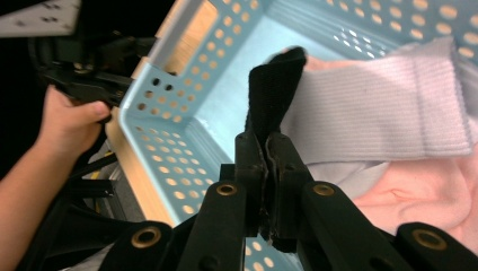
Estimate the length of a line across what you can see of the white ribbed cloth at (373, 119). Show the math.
Real size ~ 7.2 cm
Opposite edges: (363, 62), (381, 160)
Size in pixels = sqrt((381 - 363)**2 + (160 - 62)**2) = 100 px
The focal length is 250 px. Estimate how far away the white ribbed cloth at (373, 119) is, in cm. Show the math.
Distance = focal length * real size / size in pixels = 250 * 7.2 / 100 = 18.0 cm
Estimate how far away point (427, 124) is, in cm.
14.8
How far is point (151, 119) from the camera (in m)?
0.266
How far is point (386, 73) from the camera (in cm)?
16.9
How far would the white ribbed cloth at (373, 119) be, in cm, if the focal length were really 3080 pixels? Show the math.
Distance = focal length * real size / size in pixels = 3080 * 7.2 / 100 = 221.8 cm
